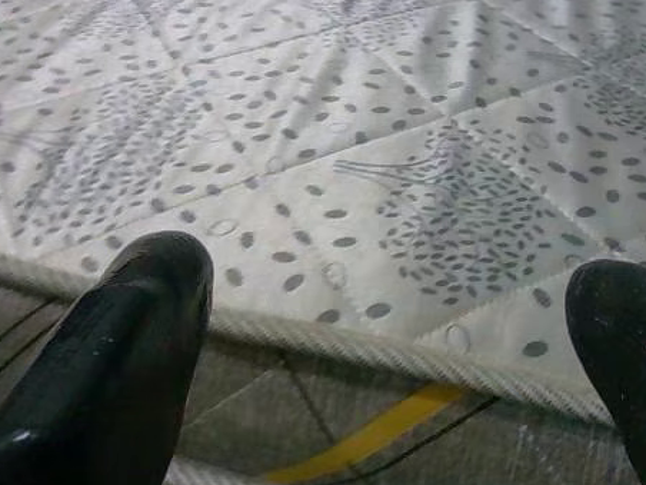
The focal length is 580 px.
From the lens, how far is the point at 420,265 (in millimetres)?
214

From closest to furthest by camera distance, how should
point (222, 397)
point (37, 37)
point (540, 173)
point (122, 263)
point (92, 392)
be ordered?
1. point (92, 392)
2. point (122, 263)
3. point (222, 397)
4. point (540, 173)
5. point (37, 37)

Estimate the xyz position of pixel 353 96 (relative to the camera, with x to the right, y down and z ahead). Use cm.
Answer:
(1.5, -7.3, 28.9)

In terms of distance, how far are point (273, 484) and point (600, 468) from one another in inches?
4.52

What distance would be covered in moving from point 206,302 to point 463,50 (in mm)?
263

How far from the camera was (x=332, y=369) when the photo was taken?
0.20 meters

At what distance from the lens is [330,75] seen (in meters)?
0.30

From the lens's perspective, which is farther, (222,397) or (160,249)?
(222,397)

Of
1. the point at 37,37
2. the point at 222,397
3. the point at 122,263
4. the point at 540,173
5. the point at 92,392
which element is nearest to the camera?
the point at 92,392

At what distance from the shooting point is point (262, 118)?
0.914 ft

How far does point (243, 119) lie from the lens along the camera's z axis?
27.8 cm

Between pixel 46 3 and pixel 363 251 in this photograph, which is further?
pixel 46 3

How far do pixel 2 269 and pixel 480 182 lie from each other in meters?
0.19

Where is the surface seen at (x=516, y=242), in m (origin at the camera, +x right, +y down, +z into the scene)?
(0.075, 0.000, 0.221)

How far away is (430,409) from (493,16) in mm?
258

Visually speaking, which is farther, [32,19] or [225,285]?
[32,19]

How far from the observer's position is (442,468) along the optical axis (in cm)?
19.2

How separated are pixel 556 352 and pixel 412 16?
0.24 m

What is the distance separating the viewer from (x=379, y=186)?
24.3 centimetres

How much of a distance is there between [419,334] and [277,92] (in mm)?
155

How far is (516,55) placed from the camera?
31.5cm

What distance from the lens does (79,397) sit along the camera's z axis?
6.2cm

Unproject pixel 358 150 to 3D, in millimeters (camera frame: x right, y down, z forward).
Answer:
(16, -41, 260)
